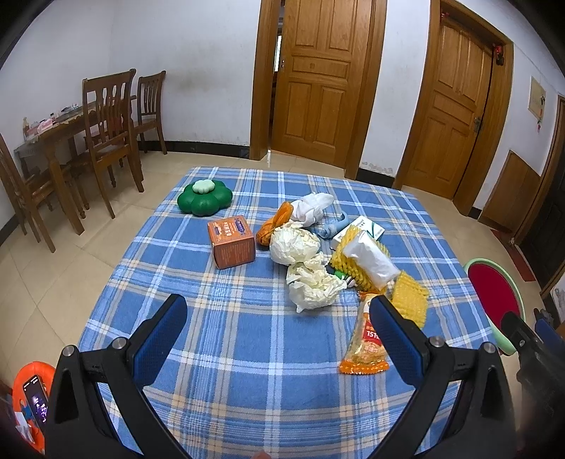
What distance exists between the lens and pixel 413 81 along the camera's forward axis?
1.124 m

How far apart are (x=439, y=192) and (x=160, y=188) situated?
8.776 feet

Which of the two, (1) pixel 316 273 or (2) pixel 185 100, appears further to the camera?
(2) pixel 185 100

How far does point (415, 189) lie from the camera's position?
6.141 feet

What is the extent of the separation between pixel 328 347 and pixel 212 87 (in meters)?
2.078

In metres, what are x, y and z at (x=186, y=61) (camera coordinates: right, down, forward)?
(-0.862, -1.598, 1.397)

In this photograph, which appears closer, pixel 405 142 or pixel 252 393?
pixel 252 393

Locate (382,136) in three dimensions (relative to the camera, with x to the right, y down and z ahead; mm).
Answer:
(835, -797, 1505)

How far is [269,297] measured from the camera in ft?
0.781

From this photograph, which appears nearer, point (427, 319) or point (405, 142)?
point (427, 319)

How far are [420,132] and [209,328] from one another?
1984 millimetres

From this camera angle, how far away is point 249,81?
1.476 m

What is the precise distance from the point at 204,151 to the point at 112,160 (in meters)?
1.066

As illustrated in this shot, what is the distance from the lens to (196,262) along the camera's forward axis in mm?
266

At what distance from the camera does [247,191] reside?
412mm

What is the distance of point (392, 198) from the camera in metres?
0.454

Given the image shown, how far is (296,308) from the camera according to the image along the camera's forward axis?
230 millimetres

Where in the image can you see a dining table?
(60, 131)
